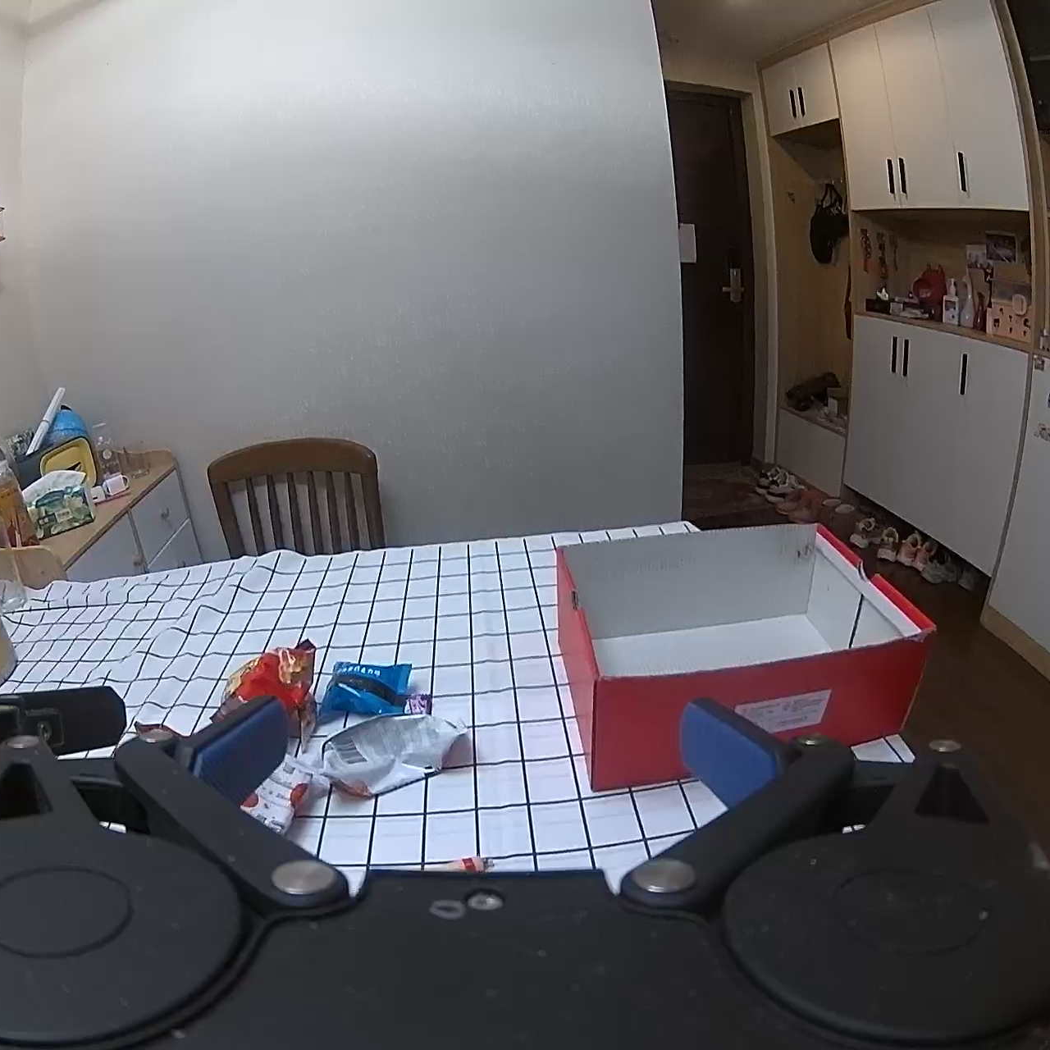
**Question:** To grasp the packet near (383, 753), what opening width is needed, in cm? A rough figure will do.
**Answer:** ~6 cm.

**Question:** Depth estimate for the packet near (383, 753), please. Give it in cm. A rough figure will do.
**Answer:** ~45 cm.

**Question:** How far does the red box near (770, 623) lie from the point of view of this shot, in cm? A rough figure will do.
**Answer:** ~58 cm.

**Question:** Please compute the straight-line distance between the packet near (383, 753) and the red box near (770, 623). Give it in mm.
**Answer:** ~399 mm.

